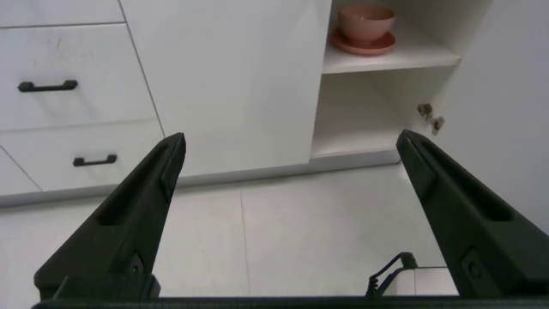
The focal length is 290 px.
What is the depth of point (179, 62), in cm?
58.4
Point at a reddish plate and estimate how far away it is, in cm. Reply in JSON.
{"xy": [382, 45], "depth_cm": 72.7}
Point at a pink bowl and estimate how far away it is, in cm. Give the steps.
Pixel: (364, 25)
Opposite edges: (339, 24), (392, 24)
Size in the image = 392 − 339 = 53 px
True size ≈ 13.2 cm
Depth = focal length × true size ÷ size in the image = 290 × 13.2 ÷ 53 = 72.2 cm
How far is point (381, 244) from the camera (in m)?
0.81
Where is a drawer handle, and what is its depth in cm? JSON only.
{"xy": [26, 87], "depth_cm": 56.0}
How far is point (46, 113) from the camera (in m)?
0.62
